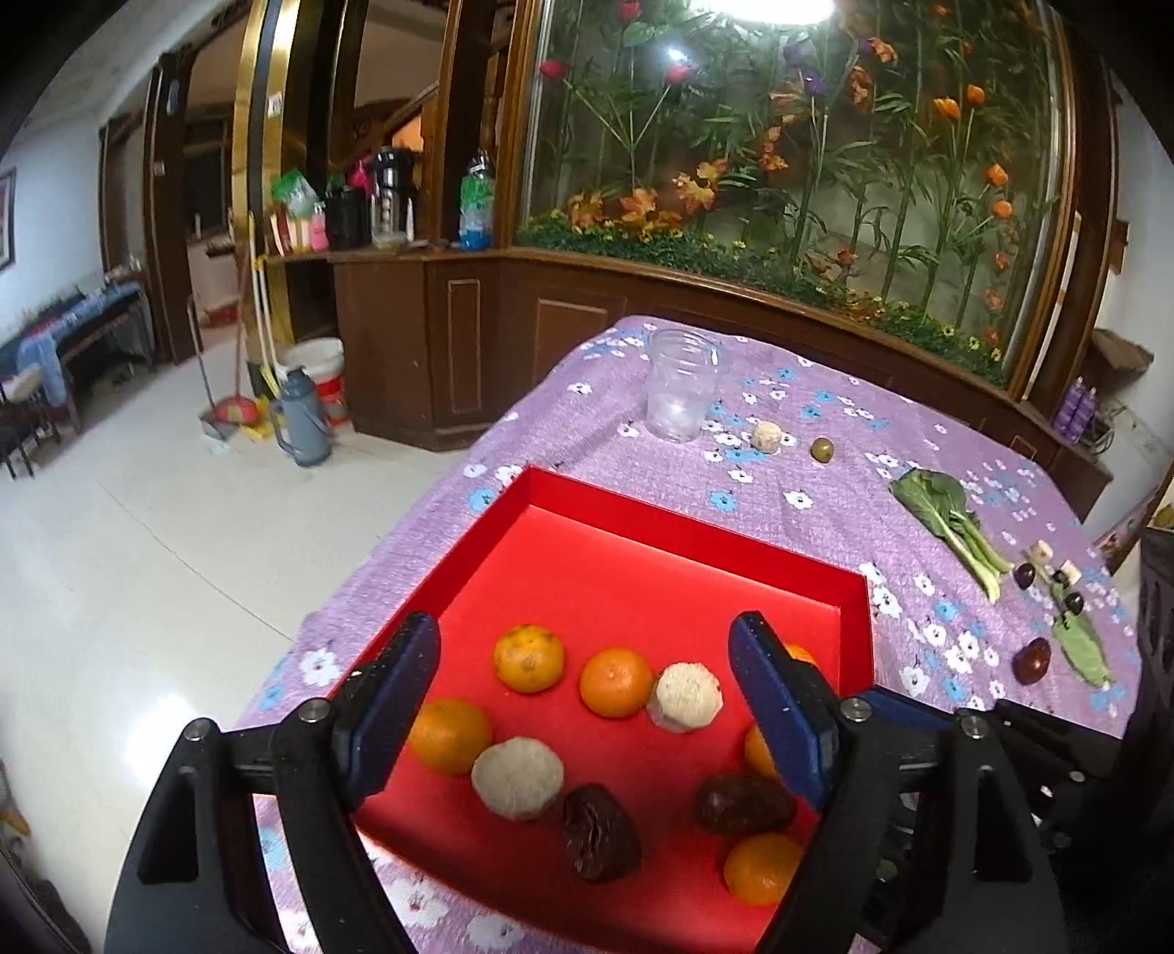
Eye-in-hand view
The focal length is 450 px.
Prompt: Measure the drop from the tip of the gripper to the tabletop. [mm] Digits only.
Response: 93

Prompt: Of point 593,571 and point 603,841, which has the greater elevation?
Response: point 603,841

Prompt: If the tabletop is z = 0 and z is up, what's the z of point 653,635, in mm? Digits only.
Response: 0

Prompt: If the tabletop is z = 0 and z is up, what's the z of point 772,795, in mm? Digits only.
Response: 24

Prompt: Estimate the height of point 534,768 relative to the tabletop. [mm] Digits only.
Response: 29

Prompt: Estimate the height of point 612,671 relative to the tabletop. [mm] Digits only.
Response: 21

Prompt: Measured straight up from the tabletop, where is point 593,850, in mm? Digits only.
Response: 19

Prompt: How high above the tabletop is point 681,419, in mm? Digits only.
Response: 18

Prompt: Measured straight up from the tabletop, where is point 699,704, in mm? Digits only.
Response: 18

